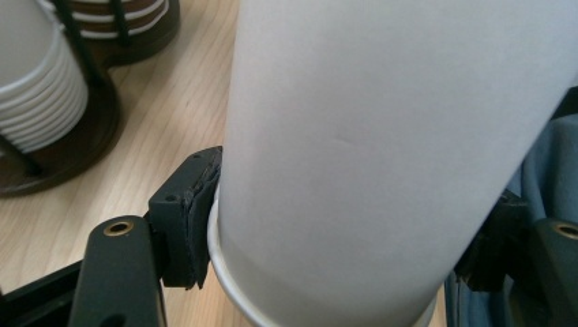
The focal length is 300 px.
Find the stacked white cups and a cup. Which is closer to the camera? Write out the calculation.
Stacked white cups: at (37, 82), depth ≈ 13.3 cm
Cup: at (382, 149), depth ≈ 4.8 cm
Comparison: 4.8 < 13.3
Closer: cup
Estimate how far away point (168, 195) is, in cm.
7.1
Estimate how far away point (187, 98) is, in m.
0.21
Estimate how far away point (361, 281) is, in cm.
6.0
